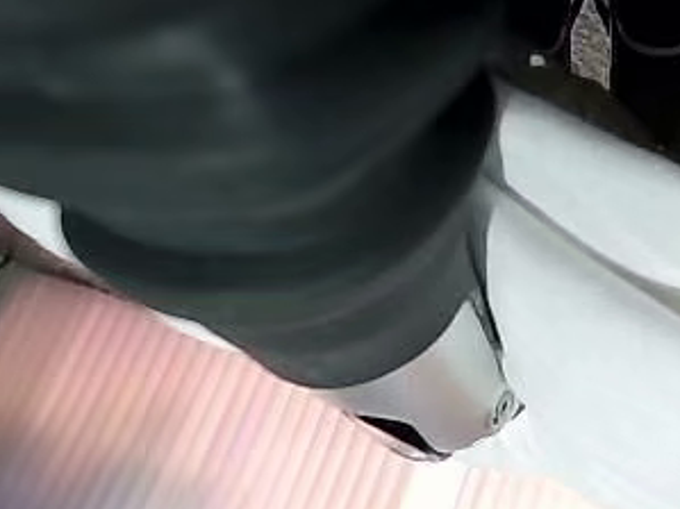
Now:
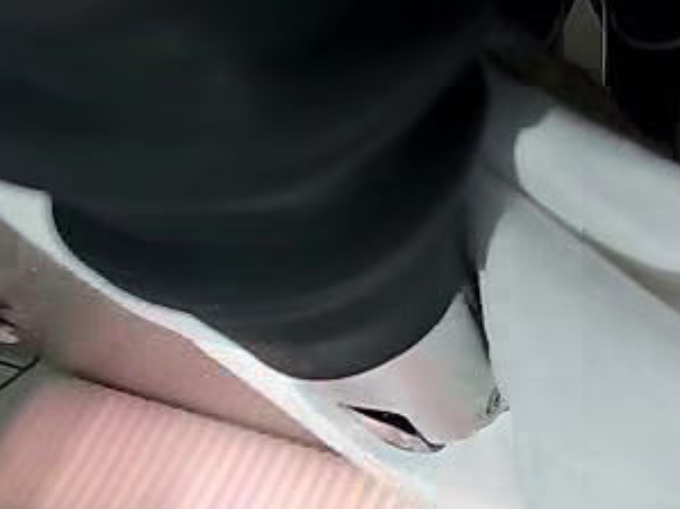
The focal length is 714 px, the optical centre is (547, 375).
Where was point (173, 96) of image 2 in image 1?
moved
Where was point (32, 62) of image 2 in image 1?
on the gripper
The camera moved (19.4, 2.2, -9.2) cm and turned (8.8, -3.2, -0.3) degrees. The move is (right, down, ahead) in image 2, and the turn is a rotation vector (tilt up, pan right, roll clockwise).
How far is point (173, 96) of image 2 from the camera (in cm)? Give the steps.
Same point in image 1: it moved, so can't triangulate
Estimated depth: about 11.8 cm
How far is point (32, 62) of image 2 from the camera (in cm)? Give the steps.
Same point in image 1: it moves with the camera, so can't triangulate
Estimated depth: about 11.4 cm
